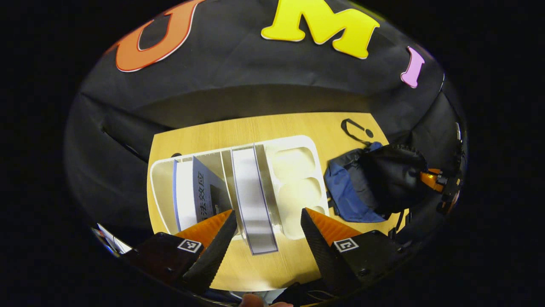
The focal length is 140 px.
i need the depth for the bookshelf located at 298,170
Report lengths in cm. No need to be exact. I'd say 24 centimetres.
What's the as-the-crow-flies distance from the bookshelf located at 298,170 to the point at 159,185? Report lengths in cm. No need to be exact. Roughly 28 centimetres.
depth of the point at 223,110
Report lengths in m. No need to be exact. Roughly 0.41 metres from the viewpoint.
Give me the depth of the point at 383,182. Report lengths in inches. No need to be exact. It's about 13 inches away.
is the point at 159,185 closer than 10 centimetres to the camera no
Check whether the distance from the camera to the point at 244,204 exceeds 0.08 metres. yes
